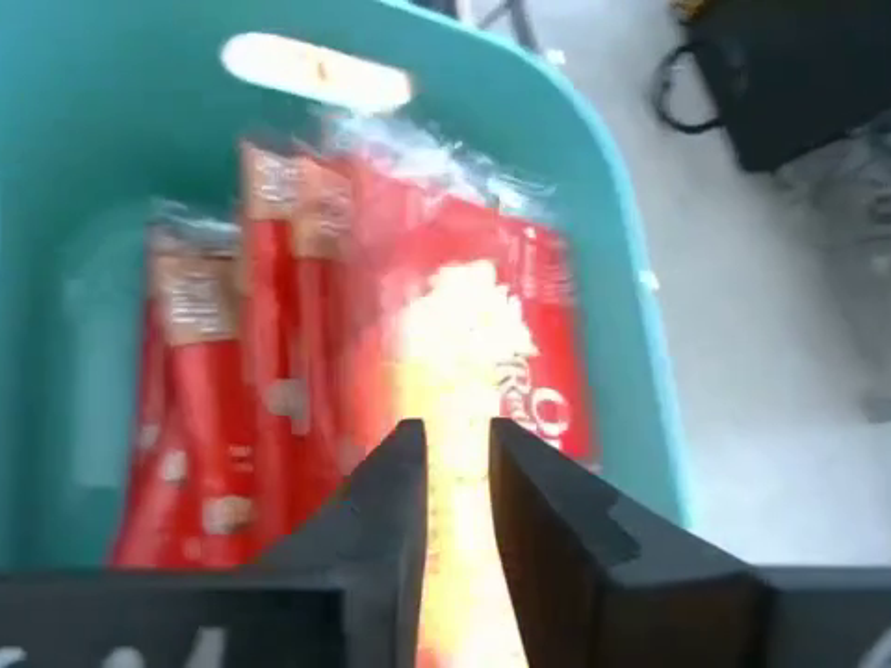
[request] How would the gripper need to translate, in its own coordinates, for its tips to touch the teal basket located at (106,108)?
[reply] Reaching the teal basket means the fingers travel 101 millimetres to the left, 57 millimetres up and 96 millimetres forward.
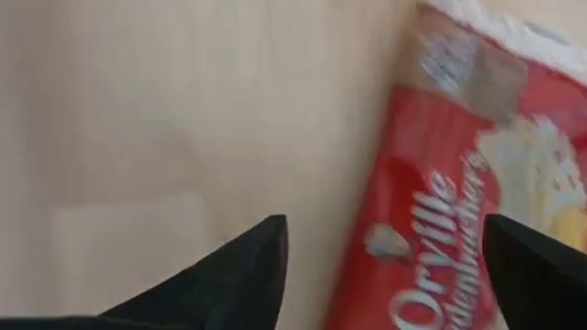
[request] How would the gripper need to translate, in its own coordinates, for its tips to touch the packet located at (521,122)?
[reply] Reaching the packet located at (521,122) means the fingers travel 52 millimetres to the right, 15 millimetres up and 50 millimetres forward.
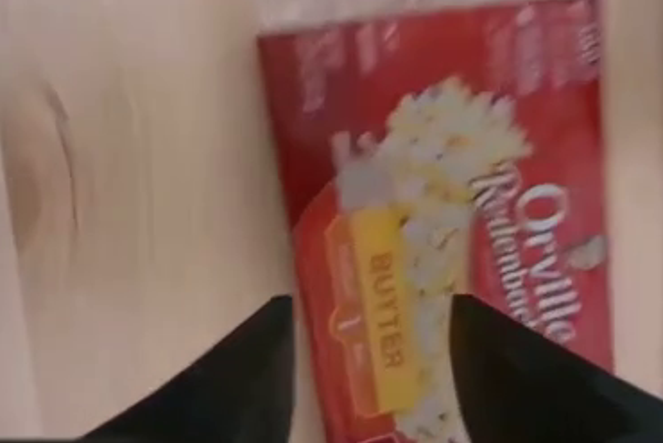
[request] How would the gripper need to translate, in its own coordinates, for its tips to touch the packet located at (432,49)?
[reply] Reaching the packet located at (432,49) means the fingers travel 19 millimetres to the right, 43 millimetres up and 66 millimetres forward.
